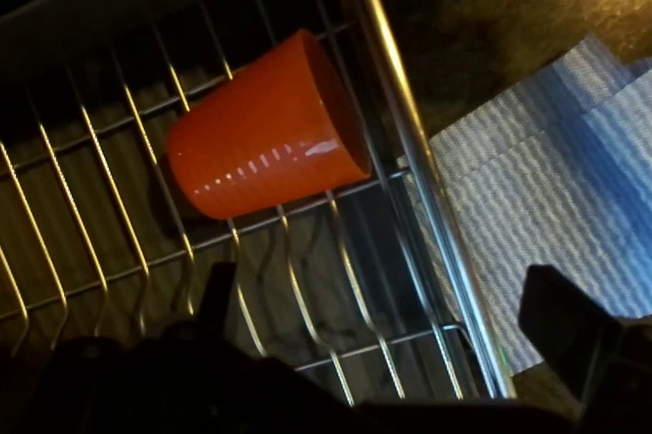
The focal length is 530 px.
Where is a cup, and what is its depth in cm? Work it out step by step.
Pixel: (267, 135)
Opposite edges: (231, 79), (294, 201)
Size in pixels = √((294 − 231)² + (201 − 79)²) = 137 px
True size ≈ 6.4 cm
Depth = focal length × true size ÷ size in pixels = 530 × 6.4 ÷ 137 = 24.8 cm
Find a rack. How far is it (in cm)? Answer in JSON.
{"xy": [439, 196], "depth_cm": 23.5}
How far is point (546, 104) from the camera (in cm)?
30.8
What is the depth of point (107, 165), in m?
0.325
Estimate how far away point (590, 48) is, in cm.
28.2
